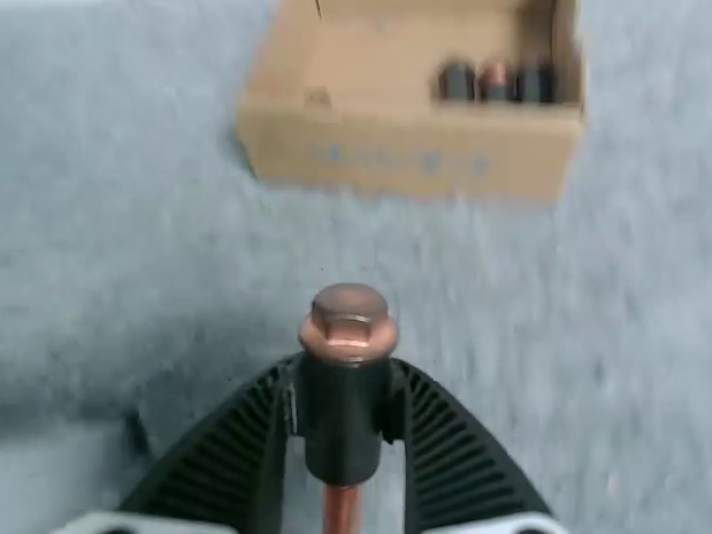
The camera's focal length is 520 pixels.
Answer this for the image: the spot at [326, 264] closer to the camera than the spot at [364, 364]?
No
How far is the spot at [102, 380] from where the picture was taken?
23.2 cm
how far is the spot at [605, 206] from the sleeve at pixel [338, 424] in real life
19.0 cm
Estimate depth: the sleeve at pixel [338, 424].
11.1 cm
which one closer to camera, the spot at [189, 256] or the spot at [431, 518]?
The spot at [431, 518]
Quick one: depth of the spot at [650, 93]?
27.8 cm
How far off is the spot at [605, 206] from whoever took this picture?
24.3 cm
Please give distance of the spot at [189, 256] from the spot at [326, 264].
7.1 cm
